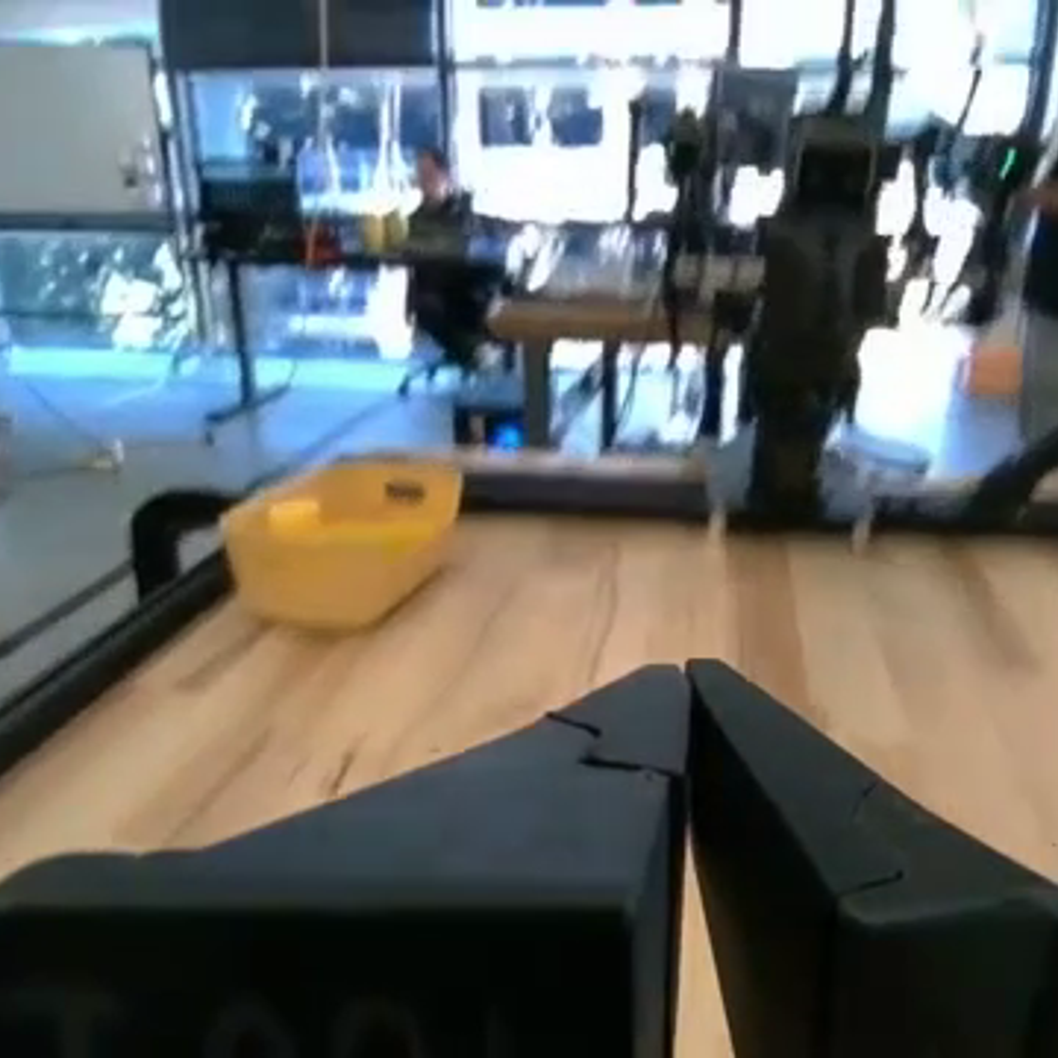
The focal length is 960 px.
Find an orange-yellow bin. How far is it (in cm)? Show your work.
Location: (336, 539)
Opposite edges: (224, 545), (448, 545)
Apparent span = 448 - 224 = 224 px
True span ≈ 13.7 cm
Distance = focal length × true span / apparent span = 960 × 13.7 / 224 = 58.7 cm
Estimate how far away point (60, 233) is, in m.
4.541
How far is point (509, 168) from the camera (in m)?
4.380
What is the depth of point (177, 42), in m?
4.315
